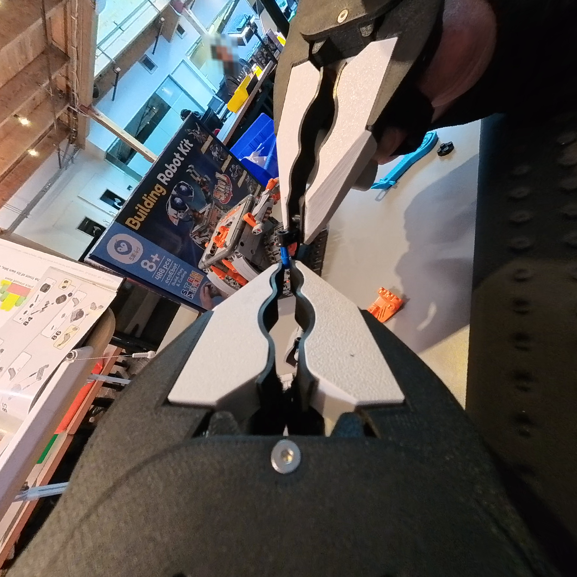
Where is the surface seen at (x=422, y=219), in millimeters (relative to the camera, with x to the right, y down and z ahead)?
(139, -71, 251)

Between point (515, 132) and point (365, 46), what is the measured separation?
17.1cm

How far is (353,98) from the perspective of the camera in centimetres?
12.2

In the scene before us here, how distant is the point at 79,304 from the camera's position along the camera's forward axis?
0.344 metres

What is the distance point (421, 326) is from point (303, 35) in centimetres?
21.4

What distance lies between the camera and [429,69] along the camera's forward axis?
129mm

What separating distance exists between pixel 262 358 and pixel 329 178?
0.333 feet

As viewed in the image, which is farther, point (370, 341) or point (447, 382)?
point (447, 382)

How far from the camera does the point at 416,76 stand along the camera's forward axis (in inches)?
4.42

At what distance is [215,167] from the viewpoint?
1.561 ft

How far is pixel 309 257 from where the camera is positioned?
350 mm

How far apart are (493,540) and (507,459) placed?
0.393 ft

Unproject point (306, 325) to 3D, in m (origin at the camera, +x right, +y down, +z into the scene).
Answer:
(0.008, 0.016, 0.106)

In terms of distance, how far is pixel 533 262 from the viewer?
15.2 centimetres

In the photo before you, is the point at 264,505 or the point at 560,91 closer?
the point at 264,505

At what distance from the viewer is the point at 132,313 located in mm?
1391

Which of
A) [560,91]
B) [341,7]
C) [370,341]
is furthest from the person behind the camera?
[560,91]

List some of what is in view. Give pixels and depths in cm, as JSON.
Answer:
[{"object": "small blue pin", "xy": [285, 254], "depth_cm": 14.3}, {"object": "dark blue kit box", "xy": [175, 203], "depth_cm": 41.9}]
